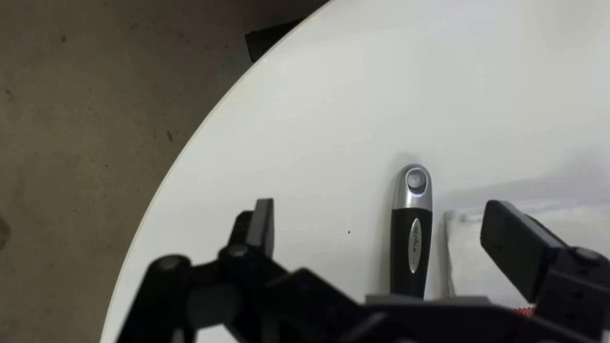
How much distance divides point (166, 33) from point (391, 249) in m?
1.042

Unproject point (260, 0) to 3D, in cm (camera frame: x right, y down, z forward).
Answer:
(-12.5, -48.4, 107.6)

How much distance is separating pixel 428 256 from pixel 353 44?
17.3cm

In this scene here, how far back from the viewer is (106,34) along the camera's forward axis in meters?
1.116

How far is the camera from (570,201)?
0.290 meters

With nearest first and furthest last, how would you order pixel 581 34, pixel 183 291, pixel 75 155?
pixel 183 291
pixel 581 34
pixel 75 155

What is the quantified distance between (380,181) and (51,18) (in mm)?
1244

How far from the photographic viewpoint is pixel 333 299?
0.090 meters

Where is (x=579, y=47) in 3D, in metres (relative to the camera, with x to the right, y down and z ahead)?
(0.210, -0.095, 0.292)

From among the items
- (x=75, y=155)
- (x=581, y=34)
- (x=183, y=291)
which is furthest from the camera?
(x=75, y=155)

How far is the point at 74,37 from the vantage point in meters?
1.125

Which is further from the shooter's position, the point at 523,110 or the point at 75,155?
the point at 75,155

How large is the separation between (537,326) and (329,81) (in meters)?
0.250

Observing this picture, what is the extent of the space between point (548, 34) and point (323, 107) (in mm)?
181

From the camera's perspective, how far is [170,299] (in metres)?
0.094

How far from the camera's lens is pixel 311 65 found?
11.91 inches

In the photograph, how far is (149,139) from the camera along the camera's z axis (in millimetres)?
1119

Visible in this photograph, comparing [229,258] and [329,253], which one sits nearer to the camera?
[229,258]

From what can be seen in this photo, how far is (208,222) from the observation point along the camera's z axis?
1.021 ft

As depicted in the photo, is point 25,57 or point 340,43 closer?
point 340,43

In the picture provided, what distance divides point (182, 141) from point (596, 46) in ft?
3.290

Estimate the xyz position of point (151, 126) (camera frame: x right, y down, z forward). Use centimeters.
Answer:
(-45.0, -13.2, 111.6)

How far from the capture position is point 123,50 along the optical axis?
111.3 cm
